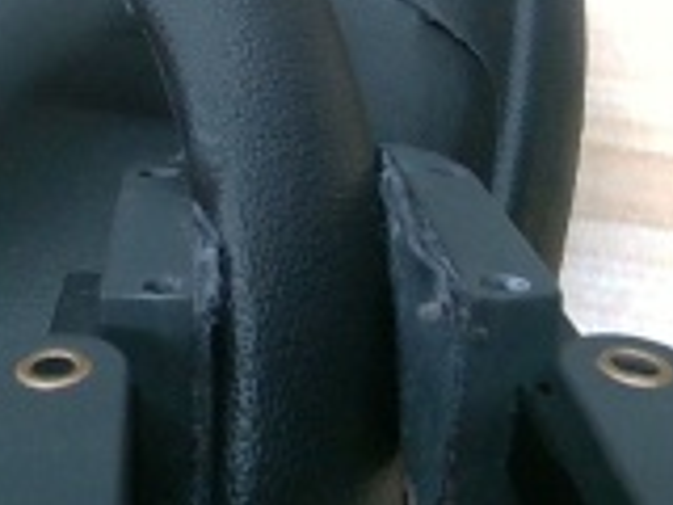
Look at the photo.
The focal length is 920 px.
So how far is the spot at [267, 502] from the spot at [393, 178], in cm? Round it.
Answer: 3cm
Give an estimate of the distance between the spot at [267, 258] and the spot at [60, 157]. Report lengths in cm. Round it.
Answer: 7cm
How far does the spot at [220, 364] sit from the spot at [443, 220], in cm? Round it.
Answer: 2cm
Which is nearest the camera out of the spot at [60, 157] and the spot at [443, 220]?
Answer: the spot at [443, 220]
